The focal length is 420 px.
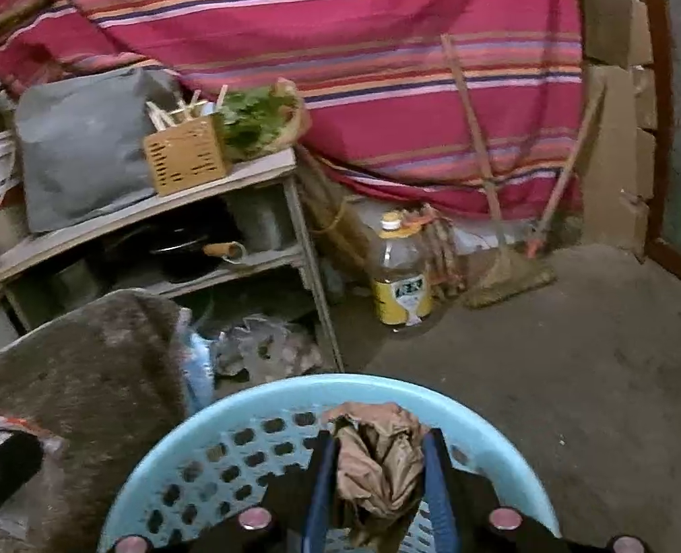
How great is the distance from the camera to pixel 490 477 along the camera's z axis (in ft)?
0.681

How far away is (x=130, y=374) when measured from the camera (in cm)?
36.9

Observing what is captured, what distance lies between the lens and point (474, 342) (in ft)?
3.498

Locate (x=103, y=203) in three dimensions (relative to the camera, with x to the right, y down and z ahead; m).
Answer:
(-0.544, -0.184, 0.834)

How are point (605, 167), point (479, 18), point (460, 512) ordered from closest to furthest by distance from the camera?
point (460, 512) → point (479, 18) → point (605, 167)

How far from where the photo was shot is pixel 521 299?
1.187 m

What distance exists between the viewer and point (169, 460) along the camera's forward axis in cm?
24.4

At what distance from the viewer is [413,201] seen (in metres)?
1.282

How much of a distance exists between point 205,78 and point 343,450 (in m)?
1.146

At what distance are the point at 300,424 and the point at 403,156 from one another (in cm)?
105.8

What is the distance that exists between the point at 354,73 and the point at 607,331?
1.021 meters

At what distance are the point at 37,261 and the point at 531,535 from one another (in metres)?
0.998

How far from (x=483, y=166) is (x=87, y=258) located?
1155mm

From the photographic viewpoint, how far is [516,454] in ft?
0.640

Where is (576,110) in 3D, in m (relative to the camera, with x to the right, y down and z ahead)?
(0.800, -0.611, 1.201)

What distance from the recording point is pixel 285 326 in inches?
41.71

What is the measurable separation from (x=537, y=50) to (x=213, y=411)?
4.523 feet

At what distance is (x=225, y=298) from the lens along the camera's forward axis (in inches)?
42.53

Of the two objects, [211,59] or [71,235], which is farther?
[211,59]

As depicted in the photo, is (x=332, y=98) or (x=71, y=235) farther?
(x=332, y=98)

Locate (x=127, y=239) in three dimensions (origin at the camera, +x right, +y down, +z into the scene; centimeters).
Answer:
(-53.7, -10.7, 95.0)

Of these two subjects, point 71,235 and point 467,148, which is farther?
point 467,148

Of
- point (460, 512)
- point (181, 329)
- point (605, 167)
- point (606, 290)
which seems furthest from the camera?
point (605, 167)
